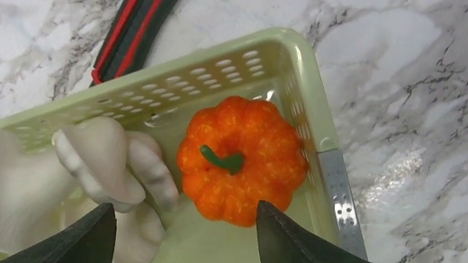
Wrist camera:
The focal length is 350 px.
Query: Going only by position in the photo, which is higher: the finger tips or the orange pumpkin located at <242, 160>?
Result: The orange pumpkin located at <242, 160>
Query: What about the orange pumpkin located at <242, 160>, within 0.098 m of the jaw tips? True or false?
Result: True
